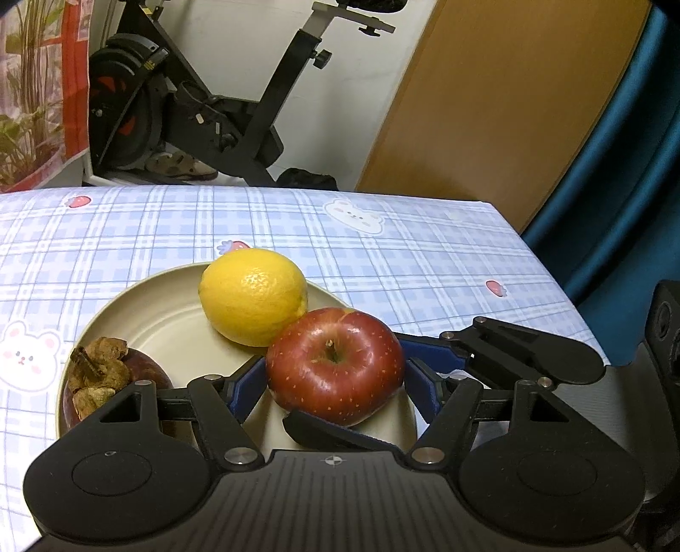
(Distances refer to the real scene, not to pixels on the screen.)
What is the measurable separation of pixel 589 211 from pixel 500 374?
486 millimetres

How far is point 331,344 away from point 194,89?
30.29 inches

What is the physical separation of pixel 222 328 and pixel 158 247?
0.344ft

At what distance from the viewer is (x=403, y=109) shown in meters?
0.417

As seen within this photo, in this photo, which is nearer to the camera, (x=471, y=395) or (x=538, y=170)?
(x=471, y=395)

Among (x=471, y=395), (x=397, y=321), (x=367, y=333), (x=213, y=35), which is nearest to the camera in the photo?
(x=471, y=395)

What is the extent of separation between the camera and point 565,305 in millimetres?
328

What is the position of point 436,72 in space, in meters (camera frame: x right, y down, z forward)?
(0.147, -0.310, 0.365)

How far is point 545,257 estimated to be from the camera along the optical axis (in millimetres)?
508

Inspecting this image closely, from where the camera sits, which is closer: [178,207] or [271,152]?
[178,207]

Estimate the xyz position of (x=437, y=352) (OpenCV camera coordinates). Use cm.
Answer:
(5.5, 3.5, 16.2)

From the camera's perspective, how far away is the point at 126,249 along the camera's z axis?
0.198 metres

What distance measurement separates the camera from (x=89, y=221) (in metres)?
0.202

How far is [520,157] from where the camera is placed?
422 mm

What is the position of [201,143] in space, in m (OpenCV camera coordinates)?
(-0.403, -0.432, 0.826)

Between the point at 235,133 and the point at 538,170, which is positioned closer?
the point at 538,170

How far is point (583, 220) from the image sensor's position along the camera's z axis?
0.423 m

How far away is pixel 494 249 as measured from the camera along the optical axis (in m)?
0.354

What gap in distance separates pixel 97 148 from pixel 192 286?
1.088 metres

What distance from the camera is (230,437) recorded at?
0.066 meters

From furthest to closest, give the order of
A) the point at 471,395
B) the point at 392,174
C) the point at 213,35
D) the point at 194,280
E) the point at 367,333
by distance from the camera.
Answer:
the point at 213,35
the point at 392,174
the point at 194,280
the point at 367,333
the point at 471,395

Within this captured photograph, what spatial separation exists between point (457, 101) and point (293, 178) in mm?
778

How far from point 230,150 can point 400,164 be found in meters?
0.571
